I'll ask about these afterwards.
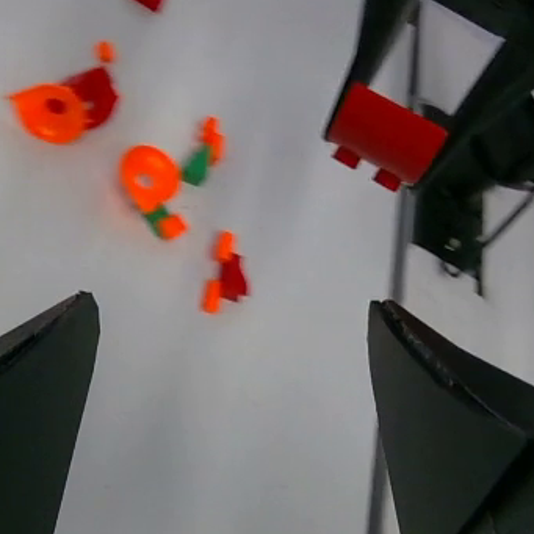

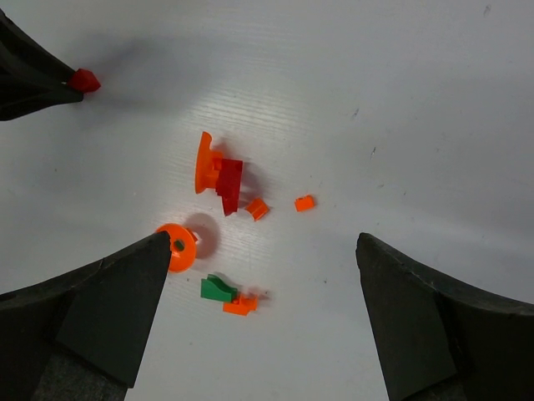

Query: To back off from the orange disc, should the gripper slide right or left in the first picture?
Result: Right
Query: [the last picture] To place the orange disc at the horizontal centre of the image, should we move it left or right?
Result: Right
